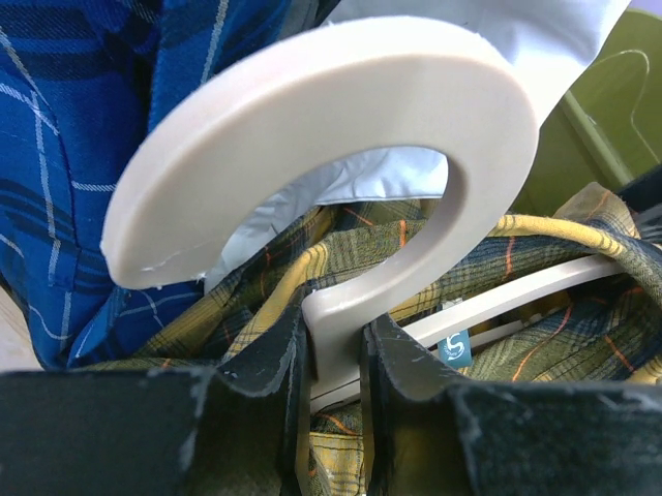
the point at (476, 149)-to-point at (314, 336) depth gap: 3.5 centimeters
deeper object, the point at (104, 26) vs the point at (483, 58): The point at (104, 26)
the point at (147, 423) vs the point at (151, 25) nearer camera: The point at (147, 423)
